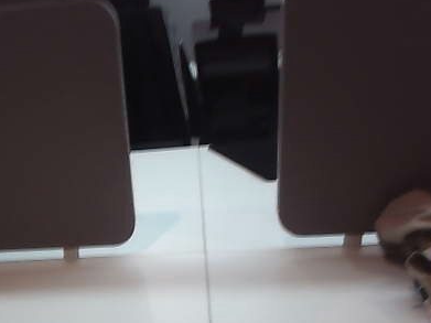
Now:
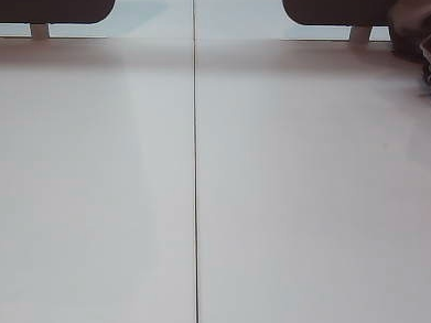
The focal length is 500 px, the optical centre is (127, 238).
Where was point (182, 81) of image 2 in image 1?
[196, 294]
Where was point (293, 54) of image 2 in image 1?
[295, 264]
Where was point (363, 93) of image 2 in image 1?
[361, 306]
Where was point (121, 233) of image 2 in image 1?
out of view
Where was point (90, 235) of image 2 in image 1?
out of view
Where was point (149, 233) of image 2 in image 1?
out of view
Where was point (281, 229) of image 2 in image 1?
out of view
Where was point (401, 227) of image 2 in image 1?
out of view
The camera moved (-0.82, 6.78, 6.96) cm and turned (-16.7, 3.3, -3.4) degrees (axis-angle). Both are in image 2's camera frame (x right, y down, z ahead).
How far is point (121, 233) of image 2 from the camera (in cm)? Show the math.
Same point in image 1: out of view, so can't triangulate
Depth ≈ 32.9 cm
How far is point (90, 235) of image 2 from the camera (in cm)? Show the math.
Same point in image 1: out of view, so can't triangulate
Depth ≈ 32.7 cm
